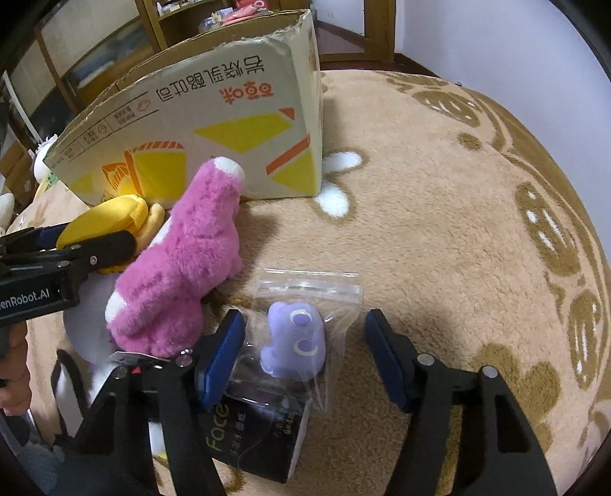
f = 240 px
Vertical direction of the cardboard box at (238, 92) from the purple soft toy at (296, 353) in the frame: up
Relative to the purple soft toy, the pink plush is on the left in the image.
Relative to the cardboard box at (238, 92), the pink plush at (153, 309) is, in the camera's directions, 3.4cm left, 9.8cm down and 0.3cm back.
